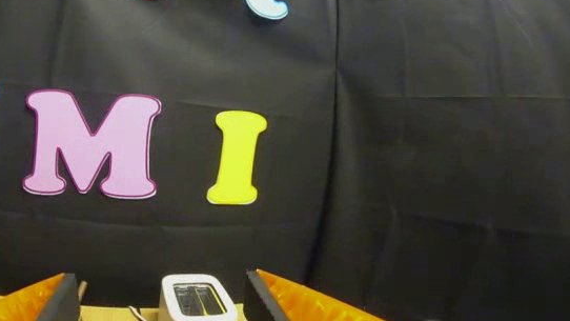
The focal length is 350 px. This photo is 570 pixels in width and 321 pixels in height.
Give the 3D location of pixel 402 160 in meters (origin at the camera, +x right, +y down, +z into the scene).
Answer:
(0.392, 0.009, 1.076)

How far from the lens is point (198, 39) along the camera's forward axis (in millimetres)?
1019

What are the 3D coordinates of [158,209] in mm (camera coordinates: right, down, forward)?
(-363, 171, 939)

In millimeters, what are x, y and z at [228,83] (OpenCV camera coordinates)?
(-175, -280, 1061)

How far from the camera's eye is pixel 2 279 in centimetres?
70.5

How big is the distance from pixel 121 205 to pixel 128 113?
31.1 centimetres

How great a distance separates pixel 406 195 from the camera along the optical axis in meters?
1.044

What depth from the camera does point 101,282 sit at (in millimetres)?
853

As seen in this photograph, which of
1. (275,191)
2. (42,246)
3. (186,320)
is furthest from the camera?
(275,191)

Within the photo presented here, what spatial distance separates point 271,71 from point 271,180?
1.384ft

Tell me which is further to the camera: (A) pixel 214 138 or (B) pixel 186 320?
(A) pixel 214 138

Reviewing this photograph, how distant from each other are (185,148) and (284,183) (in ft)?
1.210

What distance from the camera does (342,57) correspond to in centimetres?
131.4

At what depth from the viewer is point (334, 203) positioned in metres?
1.207

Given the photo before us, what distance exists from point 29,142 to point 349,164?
3.441ft

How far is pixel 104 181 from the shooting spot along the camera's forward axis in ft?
2.815

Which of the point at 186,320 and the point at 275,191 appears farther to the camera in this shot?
the point at 275,191

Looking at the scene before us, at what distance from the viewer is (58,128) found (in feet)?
2.582

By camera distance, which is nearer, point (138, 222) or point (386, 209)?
point (138, 222)

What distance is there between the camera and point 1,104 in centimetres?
69.1

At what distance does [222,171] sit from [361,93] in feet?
1.986

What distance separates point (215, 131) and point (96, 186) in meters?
0.408

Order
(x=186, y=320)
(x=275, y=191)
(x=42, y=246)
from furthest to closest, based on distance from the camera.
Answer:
(x=275, y=191) → (x=42, y=246) → (x=186, y=320)
